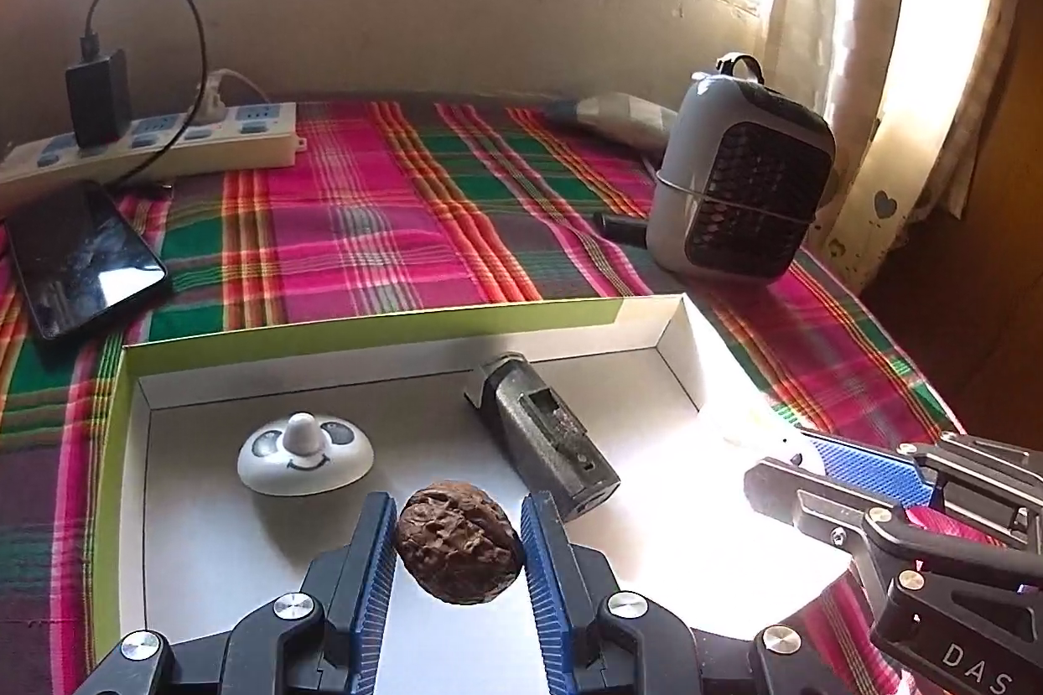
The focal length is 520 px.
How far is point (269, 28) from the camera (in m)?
0.379
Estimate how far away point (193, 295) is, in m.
0.227
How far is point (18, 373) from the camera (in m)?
0.177
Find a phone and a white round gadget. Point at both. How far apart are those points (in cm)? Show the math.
Phone: at (87, 272), depth ≈ 21.6 cm
White round gadget: at (301, 454), depth ≈ 15.6 cm
Difference in the image plane ≈ 16.4 cm
Depth difference = 21.6 − 15.6 = 6.0 cm
Straight-line distance = √(difference in the image plane² + depth difference²) = √(16.4² + 6.0²) = 17.5 cm
